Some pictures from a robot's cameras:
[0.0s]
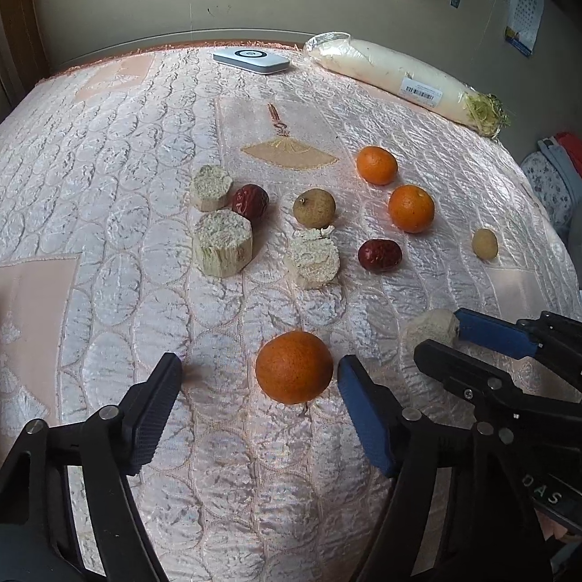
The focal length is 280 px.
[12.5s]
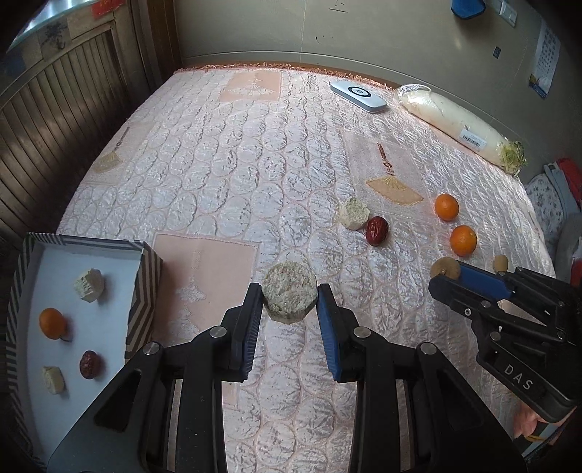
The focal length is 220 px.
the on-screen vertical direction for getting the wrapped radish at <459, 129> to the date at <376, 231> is down
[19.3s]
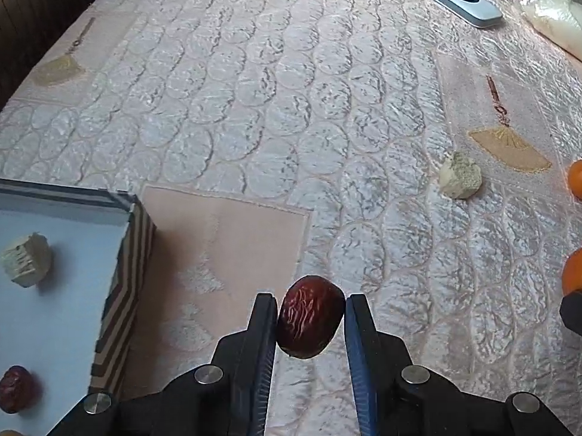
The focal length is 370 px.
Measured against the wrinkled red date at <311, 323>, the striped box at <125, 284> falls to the left in the image.
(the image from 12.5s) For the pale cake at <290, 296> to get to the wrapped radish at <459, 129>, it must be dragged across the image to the right.
